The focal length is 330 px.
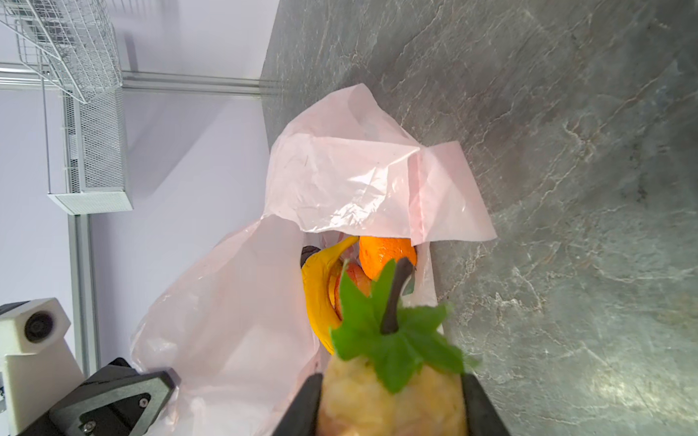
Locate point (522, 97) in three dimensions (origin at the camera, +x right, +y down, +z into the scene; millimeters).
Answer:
(102, -66, 183)

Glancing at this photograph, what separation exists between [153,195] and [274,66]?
1.264 ft

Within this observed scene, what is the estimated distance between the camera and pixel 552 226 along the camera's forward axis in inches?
6.92

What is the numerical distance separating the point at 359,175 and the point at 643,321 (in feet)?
0.50

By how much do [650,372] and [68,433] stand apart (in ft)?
1.20

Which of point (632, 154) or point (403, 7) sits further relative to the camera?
point (403, 7)

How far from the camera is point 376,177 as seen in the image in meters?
0.18

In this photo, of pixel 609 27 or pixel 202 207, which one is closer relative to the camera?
pixel 609 27

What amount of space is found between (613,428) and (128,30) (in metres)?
0.89

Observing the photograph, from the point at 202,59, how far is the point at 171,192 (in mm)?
292

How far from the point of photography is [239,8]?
65.2 centimetres

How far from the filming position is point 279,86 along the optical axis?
65.9 centimetres

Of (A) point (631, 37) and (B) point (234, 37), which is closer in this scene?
(A) point (631, 37)

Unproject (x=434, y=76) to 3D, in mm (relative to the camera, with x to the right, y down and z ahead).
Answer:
(68, -103, 250)

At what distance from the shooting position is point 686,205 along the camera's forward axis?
0.395ft

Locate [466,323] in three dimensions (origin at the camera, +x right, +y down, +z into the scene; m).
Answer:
(0.093, 0.076, 0.252)

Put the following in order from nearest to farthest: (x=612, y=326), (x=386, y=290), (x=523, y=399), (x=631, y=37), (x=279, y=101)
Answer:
(x=386, y=290)
(x=631, y=37)
(x=612, y=326)
(x=523, y=399)
(x=279, y=101)

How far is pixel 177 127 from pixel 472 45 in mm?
798

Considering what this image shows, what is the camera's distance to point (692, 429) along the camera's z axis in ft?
0.42

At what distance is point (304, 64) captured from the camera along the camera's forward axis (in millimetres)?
516

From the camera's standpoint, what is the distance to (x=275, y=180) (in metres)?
0.24

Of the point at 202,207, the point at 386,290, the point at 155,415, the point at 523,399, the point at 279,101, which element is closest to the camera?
the point at 386,290

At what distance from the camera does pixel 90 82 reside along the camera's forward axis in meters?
0.64
